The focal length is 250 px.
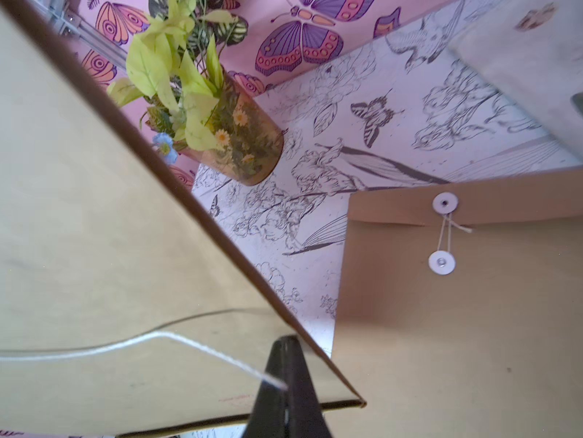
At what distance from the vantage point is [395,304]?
29.2 centimetres

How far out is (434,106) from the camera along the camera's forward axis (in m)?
0.335

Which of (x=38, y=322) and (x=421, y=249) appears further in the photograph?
(x=421, y=249)

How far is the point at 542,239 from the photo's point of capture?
0.764ft

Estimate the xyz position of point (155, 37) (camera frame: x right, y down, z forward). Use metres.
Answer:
(-0.204, -0.252, 0.357)

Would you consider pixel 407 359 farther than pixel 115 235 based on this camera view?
Yes

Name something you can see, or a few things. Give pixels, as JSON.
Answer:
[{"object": "thin white string", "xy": [206, 350]}]

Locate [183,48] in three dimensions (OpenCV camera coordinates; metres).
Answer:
(-0.172, -0.252, 0.381)

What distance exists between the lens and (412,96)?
0.360 m

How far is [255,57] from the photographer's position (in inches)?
21.92

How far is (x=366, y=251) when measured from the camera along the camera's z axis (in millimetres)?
332

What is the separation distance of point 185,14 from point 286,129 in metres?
0.244

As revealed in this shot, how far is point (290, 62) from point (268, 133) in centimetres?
19.4

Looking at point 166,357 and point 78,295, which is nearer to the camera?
point 78,295

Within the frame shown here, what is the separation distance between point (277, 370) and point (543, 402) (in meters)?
0.261

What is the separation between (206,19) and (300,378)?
39.5cm

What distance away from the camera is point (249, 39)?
517 mm

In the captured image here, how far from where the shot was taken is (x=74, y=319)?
91 millimetres
